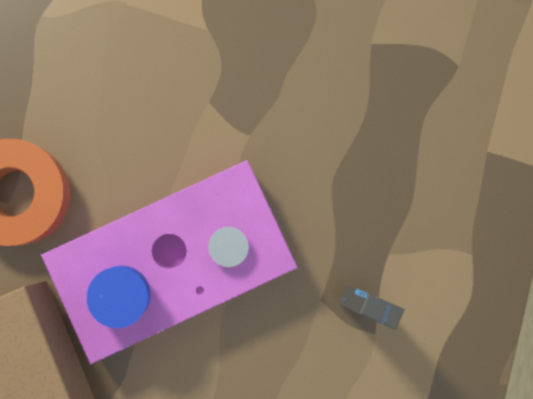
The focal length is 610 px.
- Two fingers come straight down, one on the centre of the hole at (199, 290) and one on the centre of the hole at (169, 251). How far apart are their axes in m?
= 0.03
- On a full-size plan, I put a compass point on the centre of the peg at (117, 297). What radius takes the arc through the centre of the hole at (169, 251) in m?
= 0.04
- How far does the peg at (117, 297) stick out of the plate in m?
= 0.02
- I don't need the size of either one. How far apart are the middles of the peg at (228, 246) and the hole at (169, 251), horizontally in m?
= 0.04
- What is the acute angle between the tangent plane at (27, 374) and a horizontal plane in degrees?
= 0
